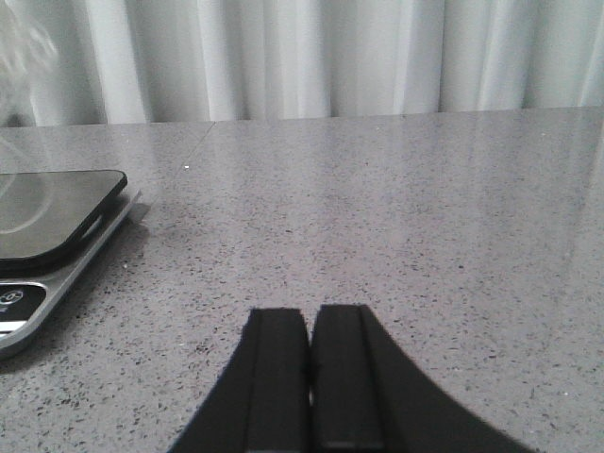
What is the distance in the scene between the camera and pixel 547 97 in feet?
2.26

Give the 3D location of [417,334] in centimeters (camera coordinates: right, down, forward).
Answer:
(6.2, 6.2, 24.5)

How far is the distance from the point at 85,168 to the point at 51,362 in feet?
1.05

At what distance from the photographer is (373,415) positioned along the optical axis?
75 mm

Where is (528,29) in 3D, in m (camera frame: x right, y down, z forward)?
(0.314, -0.254, 0.640)

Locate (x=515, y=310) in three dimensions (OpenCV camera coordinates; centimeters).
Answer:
(12.0, 5.3, 25.9)

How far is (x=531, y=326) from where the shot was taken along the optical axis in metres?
0.25

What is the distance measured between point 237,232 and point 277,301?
0.320ft

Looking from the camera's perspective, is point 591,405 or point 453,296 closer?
point 591,405

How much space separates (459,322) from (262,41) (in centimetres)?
52.9

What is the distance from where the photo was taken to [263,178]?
0.46 m

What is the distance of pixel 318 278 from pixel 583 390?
0.15 meters

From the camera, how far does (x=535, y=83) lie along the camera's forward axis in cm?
68.5

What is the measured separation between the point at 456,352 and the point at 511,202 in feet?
0.66

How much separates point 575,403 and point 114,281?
261 millimetres

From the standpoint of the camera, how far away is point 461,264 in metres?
0.30

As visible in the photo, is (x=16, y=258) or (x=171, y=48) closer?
(x=16, y=258)

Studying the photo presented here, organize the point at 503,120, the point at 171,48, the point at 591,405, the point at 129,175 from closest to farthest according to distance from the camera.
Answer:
1. the point at 591,405
2. the point at 129,175
3. the point at 503,120
4. the point at 171,48

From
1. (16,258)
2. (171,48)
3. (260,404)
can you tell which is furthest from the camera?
(171,48)

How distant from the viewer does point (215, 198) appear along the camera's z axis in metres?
0.42

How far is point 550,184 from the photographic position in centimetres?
41.9

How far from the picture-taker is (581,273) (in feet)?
0.95

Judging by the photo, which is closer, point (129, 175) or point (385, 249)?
point (385, 249)
